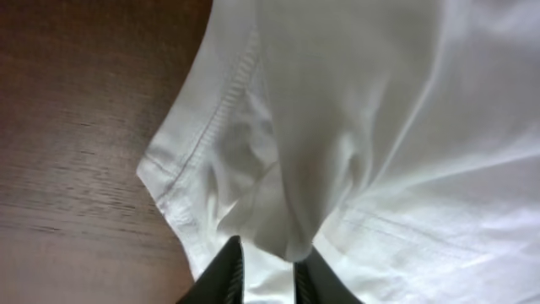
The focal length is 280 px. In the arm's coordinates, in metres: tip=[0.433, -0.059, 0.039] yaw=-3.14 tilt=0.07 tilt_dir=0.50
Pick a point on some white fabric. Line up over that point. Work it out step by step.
White fabric: pixel (348, 136)
Where the gripper would land: (273, 190)
Offset right in the image ≈ 0.031 m
Offset up in the image ≈ 0.026 m
Image right, in the arm's axes = (cos(yaw), sin(yaw)) = (cos(-3.14), sin(-3.14)) = (-1.000, -0.002)
Image up, in the arm's axes = (-sin(yaw), cos(yaw)) = (0.002, -1.000)
Move = offset right × image right + offset up × image up = 0.031 × (-1.000, -0.002) + 0.026 × (0.002, -1.000) = (-0.031, -0.026) m
Target = tip + move = (0.433, -0.059) + (-0.031, -0.026) = (0.402, -0.085) m
Distance to move = √((-0.031)² + (-0.026)²) = 0.040 m
Already lined up (within 0.02 m)? 0.040 ≥ 0.02, so no
